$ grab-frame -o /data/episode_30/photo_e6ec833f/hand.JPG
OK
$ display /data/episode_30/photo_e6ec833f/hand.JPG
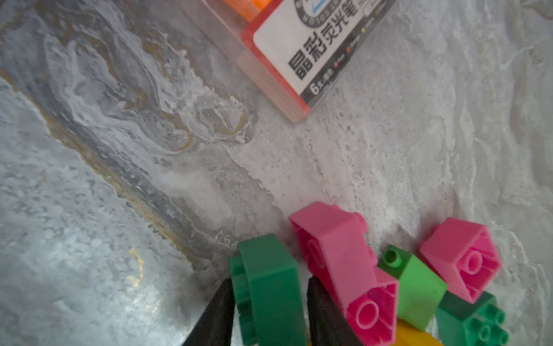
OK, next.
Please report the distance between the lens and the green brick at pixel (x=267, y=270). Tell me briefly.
Around 7.2 cm.

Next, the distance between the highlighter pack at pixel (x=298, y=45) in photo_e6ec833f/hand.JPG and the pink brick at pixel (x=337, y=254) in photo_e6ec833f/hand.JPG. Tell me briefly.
Straight line: 8.2 cm.

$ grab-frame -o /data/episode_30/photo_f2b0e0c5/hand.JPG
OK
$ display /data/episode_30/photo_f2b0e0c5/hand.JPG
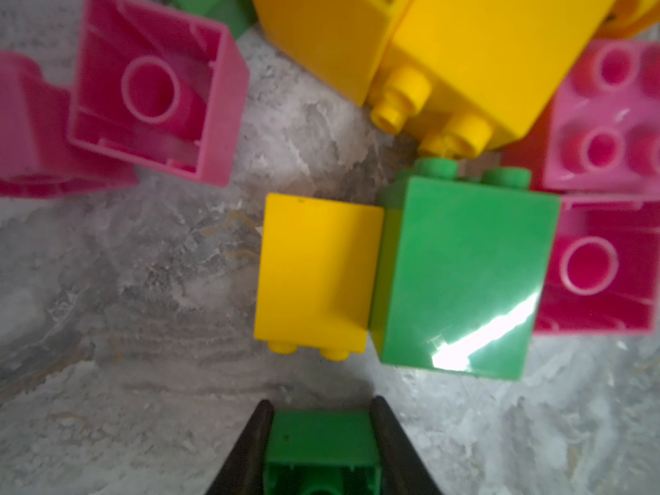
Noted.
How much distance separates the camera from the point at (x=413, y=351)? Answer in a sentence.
The camera is 6.2 cm from the point at (x=413, y=351).

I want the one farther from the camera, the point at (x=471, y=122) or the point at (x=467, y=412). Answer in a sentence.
The point at (x=467, y=412) is deeper.

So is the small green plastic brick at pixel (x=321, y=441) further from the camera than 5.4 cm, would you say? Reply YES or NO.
YES

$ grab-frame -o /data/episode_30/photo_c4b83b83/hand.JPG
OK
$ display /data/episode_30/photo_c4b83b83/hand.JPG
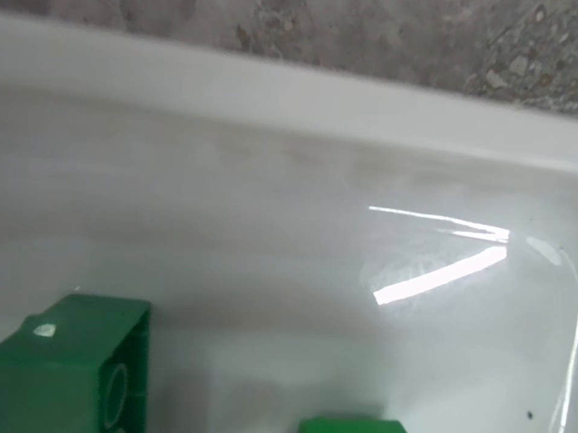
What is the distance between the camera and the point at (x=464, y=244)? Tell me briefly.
About 10.8 cm from the camera.

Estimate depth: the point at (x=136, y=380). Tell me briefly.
Somewhere near 10.6 cm.

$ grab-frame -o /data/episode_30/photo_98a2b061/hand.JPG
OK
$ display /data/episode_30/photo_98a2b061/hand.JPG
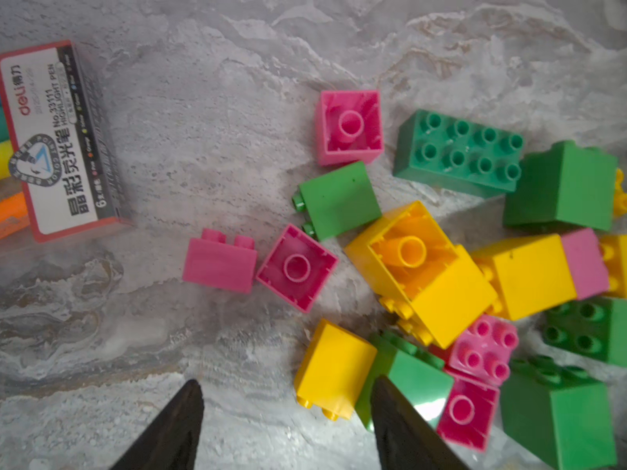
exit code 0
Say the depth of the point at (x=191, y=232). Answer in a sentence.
The point at (x=191, y=232) sits about 14.5 cm away.

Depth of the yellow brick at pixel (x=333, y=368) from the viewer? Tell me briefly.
About 14.0 cm.

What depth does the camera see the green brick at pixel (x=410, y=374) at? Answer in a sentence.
The green brick at pixel (x=410, y=374) sits about 13.1 cm away.

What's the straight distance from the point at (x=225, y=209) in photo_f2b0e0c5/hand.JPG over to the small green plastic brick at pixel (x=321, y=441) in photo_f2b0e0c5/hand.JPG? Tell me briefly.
Roughly 7.2 cm.

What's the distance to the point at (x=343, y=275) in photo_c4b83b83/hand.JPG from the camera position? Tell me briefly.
Somewhere near 10.9 cm.

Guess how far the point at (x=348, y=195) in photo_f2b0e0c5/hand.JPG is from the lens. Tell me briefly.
Roughly 8.8 cm from the viewpoint.

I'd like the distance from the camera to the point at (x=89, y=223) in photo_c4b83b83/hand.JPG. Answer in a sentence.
That's 10.5 cm.

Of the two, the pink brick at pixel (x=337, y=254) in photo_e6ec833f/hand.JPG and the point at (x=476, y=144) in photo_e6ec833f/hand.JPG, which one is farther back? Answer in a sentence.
The point at (x=476, y=144) in photo_e6ec833f/hand.JPG is the more distant one.

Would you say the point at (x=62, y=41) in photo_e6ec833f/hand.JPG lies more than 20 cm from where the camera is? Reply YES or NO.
NO

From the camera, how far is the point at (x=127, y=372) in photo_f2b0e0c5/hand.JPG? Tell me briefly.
9.3 cm, roughly.

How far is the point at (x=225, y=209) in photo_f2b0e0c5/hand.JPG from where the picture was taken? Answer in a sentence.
I'd say 8.8 cm.

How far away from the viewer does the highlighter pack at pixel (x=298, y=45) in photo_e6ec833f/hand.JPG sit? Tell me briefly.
8.0 cm.

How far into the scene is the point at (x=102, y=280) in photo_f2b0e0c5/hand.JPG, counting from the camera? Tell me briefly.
8.9 cm from the camera.

